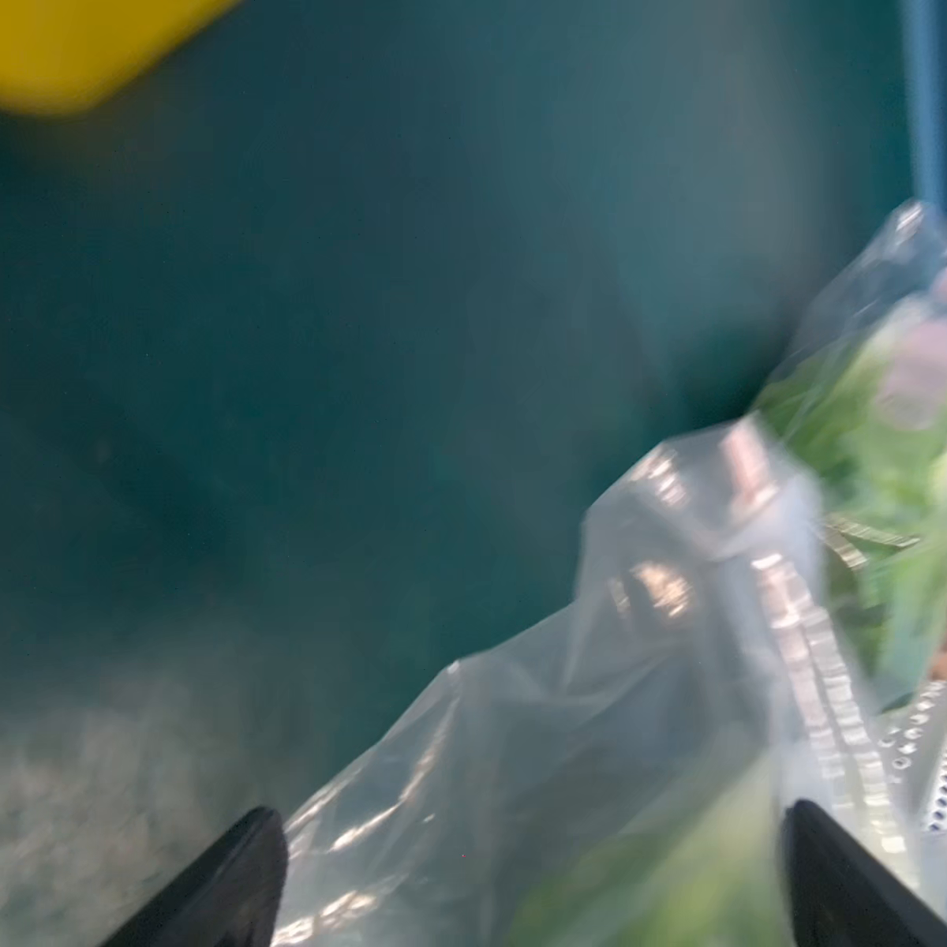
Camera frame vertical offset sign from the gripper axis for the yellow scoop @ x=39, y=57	Up
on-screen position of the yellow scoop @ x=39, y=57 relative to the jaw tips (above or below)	Above
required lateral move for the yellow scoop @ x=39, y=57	Left
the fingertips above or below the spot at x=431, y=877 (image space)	Above
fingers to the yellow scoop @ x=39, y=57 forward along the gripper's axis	4.5 centimeters
